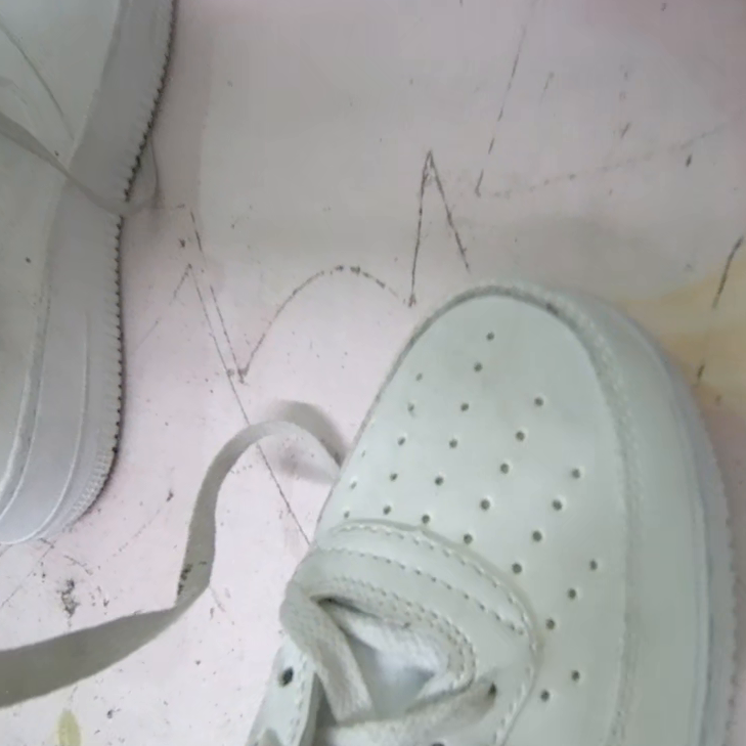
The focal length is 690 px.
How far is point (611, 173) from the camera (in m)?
0.201
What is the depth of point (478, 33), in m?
0.231
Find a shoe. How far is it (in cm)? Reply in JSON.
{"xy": [509, 591], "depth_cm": 13.2}
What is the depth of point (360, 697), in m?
0.133
